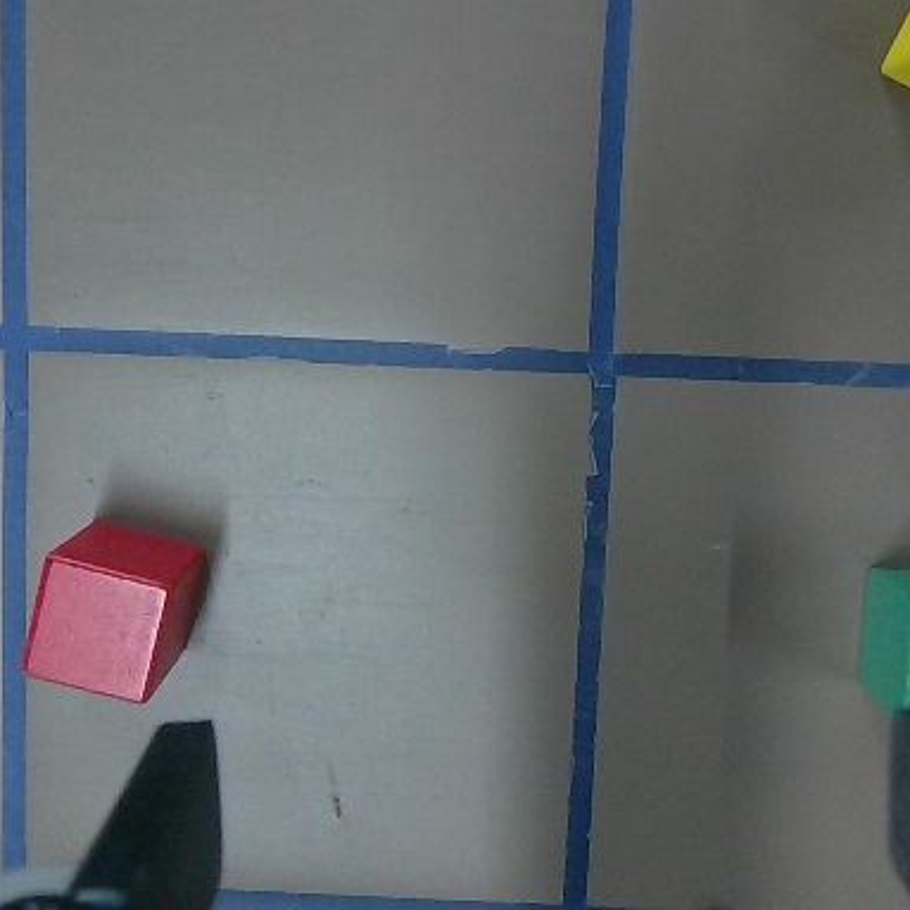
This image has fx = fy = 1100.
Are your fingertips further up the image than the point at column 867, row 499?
No.
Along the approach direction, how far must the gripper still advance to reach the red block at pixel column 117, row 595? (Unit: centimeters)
Around 24.2 cm to go.
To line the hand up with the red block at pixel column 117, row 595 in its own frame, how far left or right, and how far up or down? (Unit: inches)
Shift 5.6 in left and 2.5 in down.
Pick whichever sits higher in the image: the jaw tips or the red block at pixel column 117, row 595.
The red block at pixel column 117, row 595 is higher in the image.
